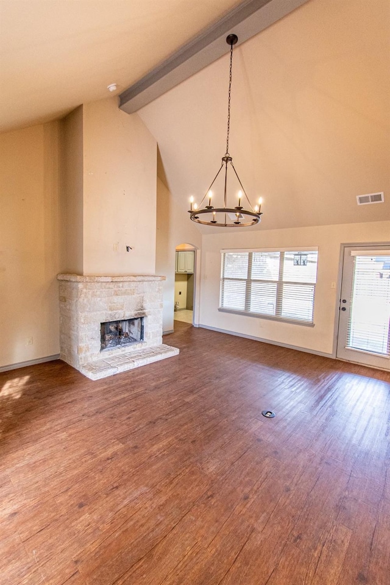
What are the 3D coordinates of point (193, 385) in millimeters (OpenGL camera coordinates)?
(-21, -1288, -3627)

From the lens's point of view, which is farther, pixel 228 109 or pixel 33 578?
pixel 228 109

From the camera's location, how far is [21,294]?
3.97 meters

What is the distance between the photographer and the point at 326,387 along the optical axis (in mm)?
3742

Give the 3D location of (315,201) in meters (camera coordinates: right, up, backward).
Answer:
(2.09, 1.59, -4.55)

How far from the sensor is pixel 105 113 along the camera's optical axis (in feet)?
13.3

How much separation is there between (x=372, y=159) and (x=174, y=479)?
4362 mm

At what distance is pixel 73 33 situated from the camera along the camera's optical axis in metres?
1.97

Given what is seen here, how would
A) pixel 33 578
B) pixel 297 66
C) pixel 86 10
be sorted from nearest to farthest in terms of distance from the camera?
1. pixel 33 578
2. pixel 86 10
3. pixel 297 66

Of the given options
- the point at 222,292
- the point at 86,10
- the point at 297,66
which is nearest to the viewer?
the point at 86,10

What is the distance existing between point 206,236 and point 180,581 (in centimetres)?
634

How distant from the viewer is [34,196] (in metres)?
4.02

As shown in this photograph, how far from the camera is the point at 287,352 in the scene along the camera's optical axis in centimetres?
530

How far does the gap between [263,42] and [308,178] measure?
1949mm

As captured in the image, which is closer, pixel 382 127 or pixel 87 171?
pixel 382 127

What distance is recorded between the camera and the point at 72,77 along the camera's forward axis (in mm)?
2676

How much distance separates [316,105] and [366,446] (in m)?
3.82

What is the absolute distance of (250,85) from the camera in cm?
330

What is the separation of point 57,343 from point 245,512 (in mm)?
3858

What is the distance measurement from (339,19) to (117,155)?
320 centimetres

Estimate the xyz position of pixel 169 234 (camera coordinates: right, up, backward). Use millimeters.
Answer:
(-593, 1350, -6137)

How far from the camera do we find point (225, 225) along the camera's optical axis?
322 cm

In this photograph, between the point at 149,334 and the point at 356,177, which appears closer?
the point at 356,177
